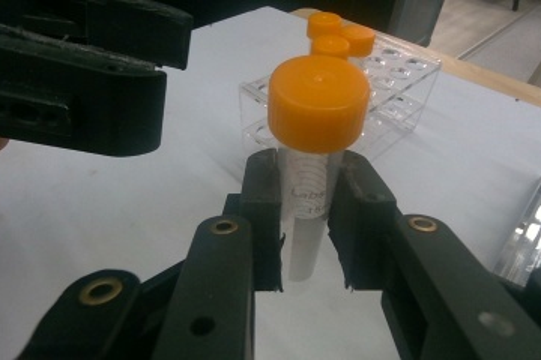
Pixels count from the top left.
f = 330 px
**Question:** From this view, does the orange cap at pixel (x=319, y=86) appear narrower than 4 centimetres? Answer in JSON.
**Answer:** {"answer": true}

**Question:** From the orange-capped tube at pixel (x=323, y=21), which vertical direction in the image leads to the orange cap at pixel (x=319, y=86)? Say up or down. Answer in JSON.
**Answer:** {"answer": "down"}

**Question:** Is the orange cap at pixel (x=319, y=86) supposed to come closer to the camera or go farther from the camera to get to the orange-capped tube? Answer in JSON.
**Answer:** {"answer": "farther"}

